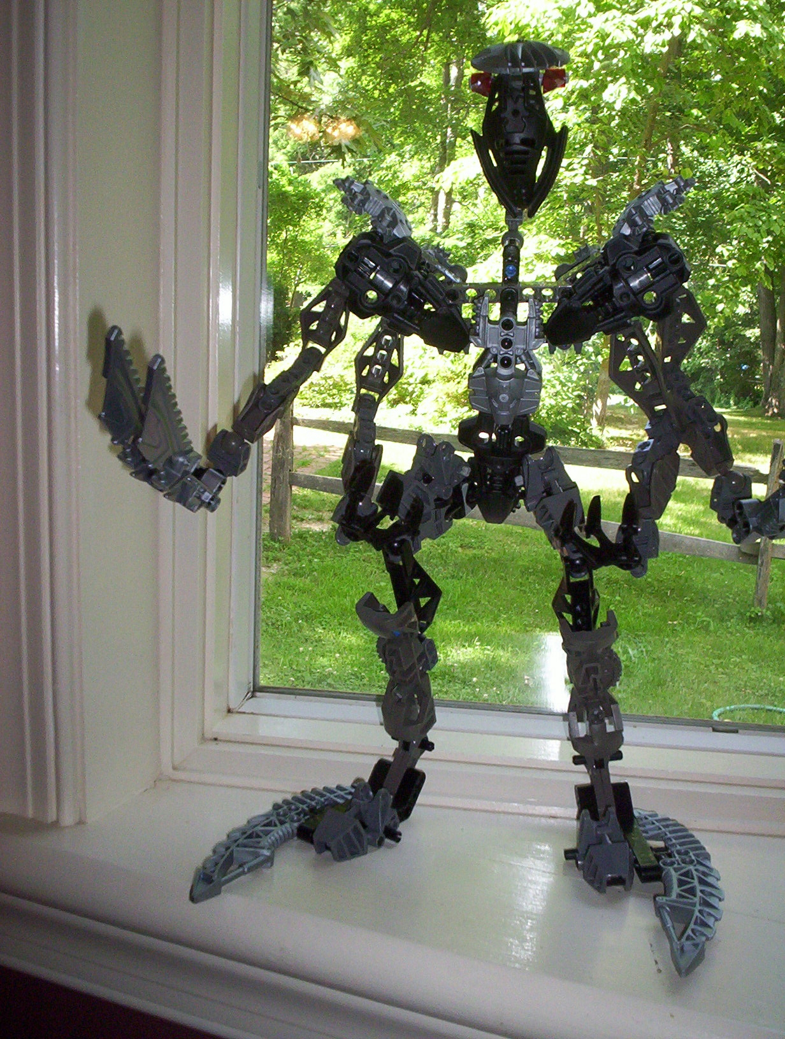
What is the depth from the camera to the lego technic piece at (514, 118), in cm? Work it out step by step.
Edge pixels: (520, 41), (515, 217)
True span parallel to the image plane ≈ 7.5 cm
Span in the image = √((520 − 515)² + (217 − 41)²) = 176 px
Focal length ≈ 1140 px
Depth = focal length × true span / span in the image = 1140 × 7.5 / 176 = 48.6 cm
